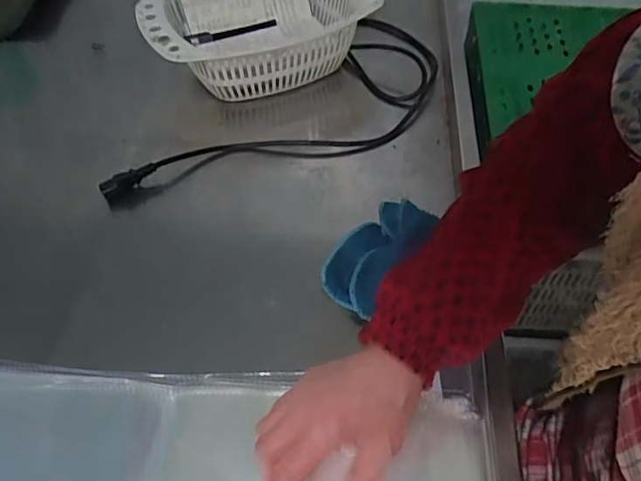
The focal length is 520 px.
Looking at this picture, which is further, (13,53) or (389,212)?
(13,53)

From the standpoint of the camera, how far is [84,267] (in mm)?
569

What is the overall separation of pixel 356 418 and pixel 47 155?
1.963 feet

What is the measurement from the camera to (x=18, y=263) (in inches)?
23.07

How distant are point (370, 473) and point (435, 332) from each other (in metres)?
0.106

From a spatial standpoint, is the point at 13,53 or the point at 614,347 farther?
the point at 13,53

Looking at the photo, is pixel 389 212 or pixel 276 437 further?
pixel 389 212

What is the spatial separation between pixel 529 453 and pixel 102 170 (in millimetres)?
587

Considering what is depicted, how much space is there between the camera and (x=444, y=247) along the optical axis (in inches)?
14.58

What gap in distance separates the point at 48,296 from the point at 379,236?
0.358 meters

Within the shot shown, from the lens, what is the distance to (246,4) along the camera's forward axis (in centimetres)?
78.3

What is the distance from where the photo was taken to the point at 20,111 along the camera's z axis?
0.775 metres

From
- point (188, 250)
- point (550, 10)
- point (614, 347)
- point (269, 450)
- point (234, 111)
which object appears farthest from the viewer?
point (550, 10)

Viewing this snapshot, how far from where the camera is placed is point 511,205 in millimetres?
355

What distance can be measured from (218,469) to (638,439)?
299 mm

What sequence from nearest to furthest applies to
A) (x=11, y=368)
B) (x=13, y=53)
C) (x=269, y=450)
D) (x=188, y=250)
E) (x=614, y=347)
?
(x=614, y=347) → (x=269, y=450) → (x=11, y=368) → (x=188, y=250) → (x=13, y=53)

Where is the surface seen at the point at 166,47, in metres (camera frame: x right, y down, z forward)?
(-0.183, -0.227, 0.658)

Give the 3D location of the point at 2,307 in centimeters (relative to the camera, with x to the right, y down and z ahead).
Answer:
(-33.5, 7.2, 55.1)

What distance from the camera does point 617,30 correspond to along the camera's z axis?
0.315m

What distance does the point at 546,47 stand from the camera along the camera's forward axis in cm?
90.4

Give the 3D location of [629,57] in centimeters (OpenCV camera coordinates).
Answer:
(16.8, -9.7, 29.2)

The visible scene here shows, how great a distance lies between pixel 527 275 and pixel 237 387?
0.255m

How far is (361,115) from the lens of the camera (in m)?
0.714
